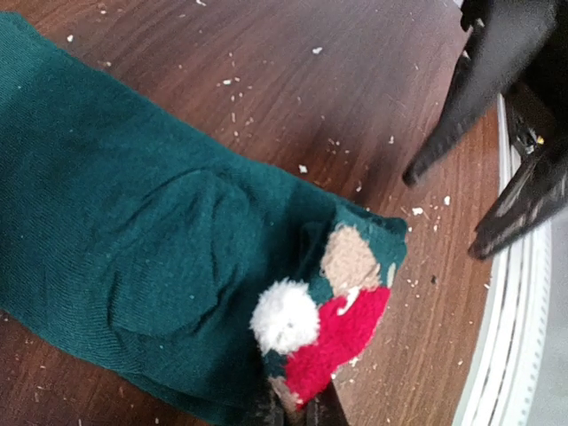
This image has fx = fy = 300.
Input: Depth to the point at column 99, row 207, please. [cm]
Output: Approximately 7.6 centimetres
Input: Could you estimate how far the point at column 167, row 137 is from the camera? [cm]
Output: Approximately 9.1 centimetres
Input: Which one is more in the foreground, the point at column 399, row 344 or the point at column 509, row 11?
Output: The point at column 509, row 11
Input: What's the straight distance from the point at column 421, row 55 over to the point at column 65, row 38? [cm]
Output: Approximately 23.7 centimetres
Input: Give me the range from the camera to the point at column 421, row 55. [cm]
Output: Approximately 19.9 centimetres
Input: depth from camera for the point at column 311, row 201
[cm]
Output: Approximately 10.7 centimetres
